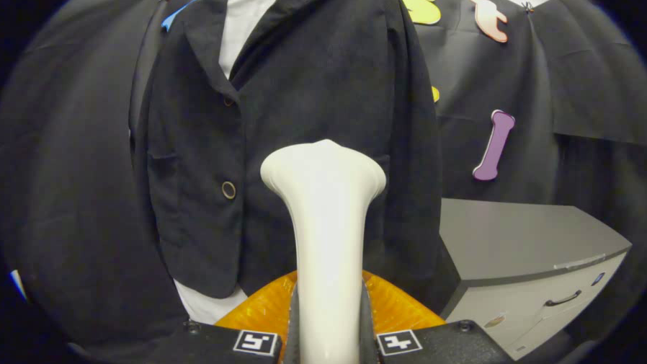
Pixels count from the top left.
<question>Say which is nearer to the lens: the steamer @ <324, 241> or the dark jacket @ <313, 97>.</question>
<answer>The steamer is the nearer one.</answer>
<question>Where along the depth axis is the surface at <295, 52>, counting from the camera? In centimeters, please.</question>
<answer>Close to 22.4cm.</answer>
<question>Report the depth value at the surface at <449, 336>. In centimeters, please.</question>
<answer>I'd estimate 5.6cm.</answer>
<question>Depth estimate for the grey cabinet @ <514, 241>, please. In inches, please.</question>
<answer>The grey cabinet @ <514, 241> sits about 9.2in away.</answer>
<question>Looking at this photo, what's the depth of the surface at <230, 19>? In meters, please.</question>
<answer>Somewhere near 0.236m.</answer>
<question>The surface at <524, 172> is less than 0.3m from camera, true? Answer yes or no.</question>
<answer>No</answer>
